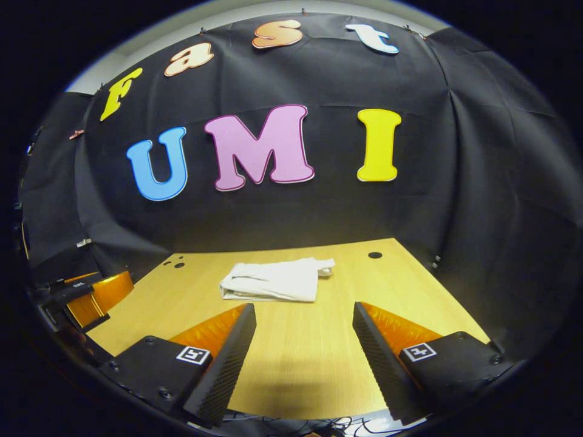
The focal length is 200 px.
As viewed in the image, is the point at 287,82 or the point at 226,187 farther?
the point at 226,187

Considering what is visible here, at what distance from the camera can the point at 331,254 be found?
2.355 feet

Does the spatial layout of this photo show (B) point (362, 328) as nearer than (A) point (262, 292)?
Yes

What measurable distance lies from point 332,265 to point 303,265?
92 mm

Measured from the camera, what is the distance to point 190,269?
699mm

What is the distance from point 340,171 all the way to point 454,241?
61.6 centimetres

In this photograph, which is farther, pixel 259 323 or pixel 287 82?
pixel 287 82

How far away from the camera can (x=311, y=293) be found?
0.485 m

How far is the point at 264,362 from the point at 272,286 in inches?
10.19

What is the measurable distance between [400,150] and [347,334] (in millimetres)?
699

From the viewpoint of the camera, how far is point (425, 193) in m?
0.682

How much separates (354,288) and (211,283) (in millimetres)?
466

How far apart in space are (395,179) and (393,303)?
0.515m

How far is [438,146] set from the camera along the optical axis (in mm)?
583

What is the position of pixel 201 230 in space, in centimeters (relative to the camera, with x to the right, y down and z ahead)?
(-38.1, 5.7, 75.9)

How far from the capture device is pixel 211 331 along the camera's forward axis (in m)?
0.094

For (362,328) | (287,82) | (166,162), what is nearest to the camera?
(362,328)

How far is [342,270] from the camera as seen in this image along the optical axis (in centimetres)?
60.2

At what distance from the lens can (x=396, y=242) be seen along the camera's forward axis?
2.371 ft

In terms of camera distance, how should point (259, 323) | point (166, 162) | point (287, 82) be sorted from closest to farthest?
1. point (259, 323)
2. point (287, 82)
3. point (166, 162)

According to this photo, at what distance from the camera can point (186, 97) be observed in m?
0.490

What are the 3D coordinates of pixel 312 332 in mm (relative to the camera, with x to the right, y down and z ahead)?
(43, 285, 359)

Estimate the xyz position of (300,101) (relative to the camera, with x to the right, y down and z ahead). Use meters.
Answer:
(0.023, -0.432, 0.527)
